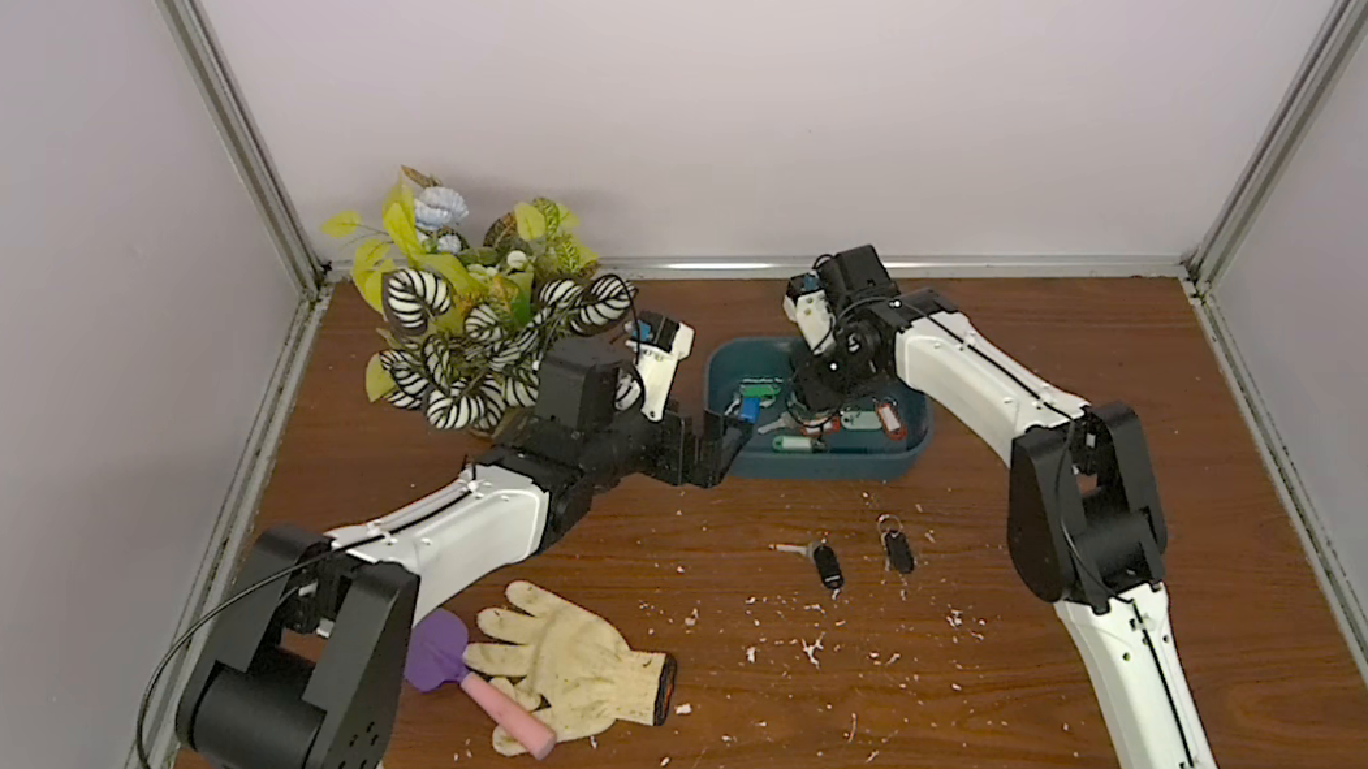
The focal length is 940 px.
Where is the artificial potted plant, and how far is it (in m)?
(482, 324), 0.875 m
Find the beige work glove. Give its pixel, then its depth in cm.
(543, 655), 90.0 cm
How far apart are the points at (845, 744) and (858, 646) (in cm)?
9.5
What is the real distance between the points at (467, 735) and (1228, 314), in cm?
107.1
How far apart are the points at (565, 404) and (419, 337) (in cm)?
19.2
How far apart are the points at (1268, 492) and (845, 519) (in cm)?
47.3
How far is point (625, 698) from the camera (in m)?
0.879
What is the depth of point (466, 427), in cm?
84.3
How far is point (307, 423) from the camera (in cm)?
111.1
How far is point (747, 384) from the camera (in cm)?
111.2
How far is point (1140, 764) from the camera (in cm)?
66.2
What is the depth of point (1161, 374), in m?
1.134
